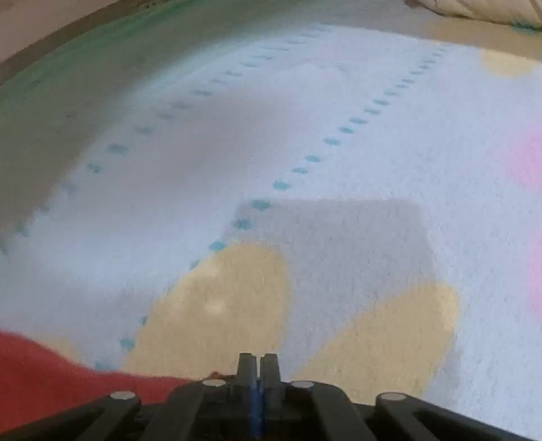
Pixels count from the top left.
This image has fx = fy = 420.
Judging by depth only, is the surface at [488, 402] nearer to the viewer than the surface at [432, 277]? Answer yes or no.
yes
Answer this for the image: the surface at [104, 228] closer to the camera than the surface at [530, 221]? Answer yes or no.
no
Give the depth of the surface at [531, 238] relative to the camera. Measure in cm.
around 16.6cm
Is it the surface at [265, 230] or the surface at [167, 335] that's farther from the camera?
the surface at [265, 230]
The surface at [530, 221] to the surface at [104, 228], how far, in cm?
around 21.6cm
